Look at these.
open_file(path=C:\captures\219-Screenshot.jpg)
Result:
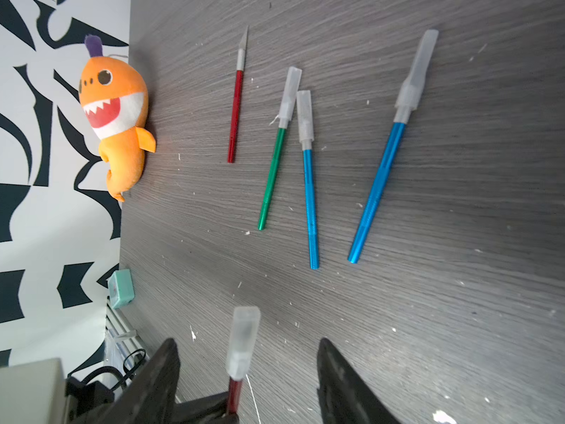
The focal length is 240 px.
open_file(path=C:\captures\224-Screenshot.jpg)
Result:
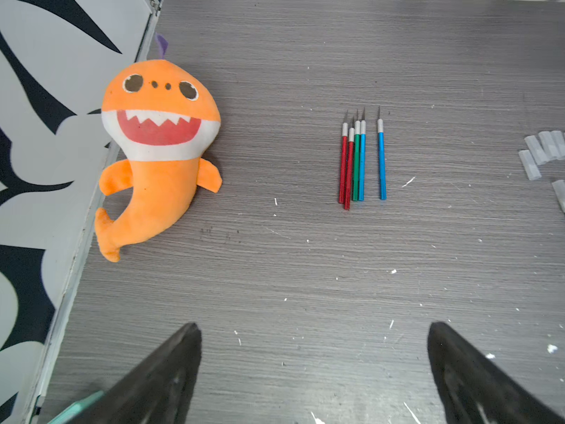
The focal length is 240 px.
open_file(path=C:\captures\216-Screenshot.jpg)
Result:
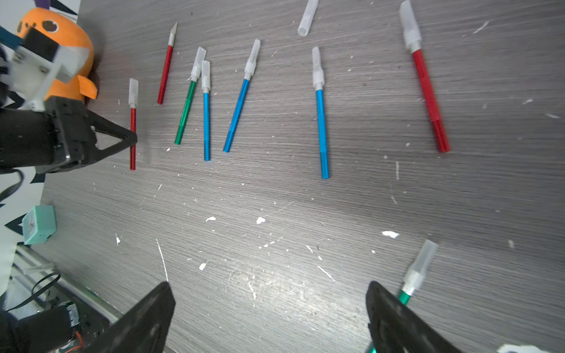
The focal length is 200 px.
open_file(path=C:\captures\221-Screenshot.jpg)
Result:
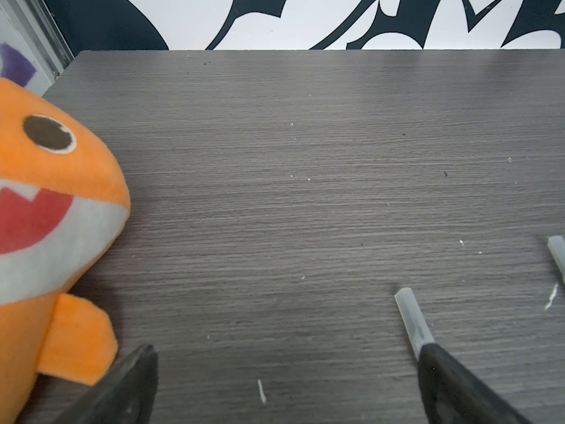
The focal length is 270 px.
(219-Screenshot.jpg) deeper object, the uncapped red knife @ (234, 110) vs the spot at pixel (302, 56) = uncapped red knife @ (234, 110)
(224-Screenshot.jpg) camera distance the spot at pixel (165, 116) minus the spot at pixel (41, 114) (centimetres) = -7
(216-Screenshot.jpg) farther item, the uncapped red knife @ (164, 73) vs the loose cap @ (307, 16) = uncapped red knife
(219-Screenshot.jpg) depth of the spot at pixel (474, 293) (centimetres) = 15
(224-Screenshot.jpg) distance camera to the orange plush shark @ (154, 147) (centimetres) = 29
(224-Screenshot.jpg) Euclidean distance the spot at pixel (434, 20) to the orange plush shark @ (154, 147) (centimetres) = 48
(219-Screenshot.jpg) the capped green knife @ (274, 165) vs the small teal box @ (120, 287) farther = small teal box
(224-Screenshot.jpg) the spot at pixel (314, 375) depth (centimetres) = 27
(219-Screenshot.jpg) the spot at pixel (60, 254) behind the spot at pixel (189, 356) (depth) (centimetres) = 15
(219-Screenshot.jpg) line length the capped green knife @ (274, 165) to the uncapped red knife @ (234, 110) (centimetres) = 9
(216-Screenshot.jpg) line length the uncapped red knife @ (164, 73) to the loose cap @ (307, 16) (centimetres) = 25
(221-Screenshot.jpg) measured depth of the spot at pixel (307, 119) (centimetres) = 29
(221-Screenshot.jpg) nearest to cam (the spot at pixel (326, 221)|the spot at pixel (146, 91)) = spot at pixel (326, 221)
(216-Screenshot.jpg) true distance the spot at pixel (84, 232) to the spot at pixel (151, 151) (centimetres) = 23
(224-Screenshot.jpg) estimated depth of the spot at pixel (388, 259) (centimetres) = 29
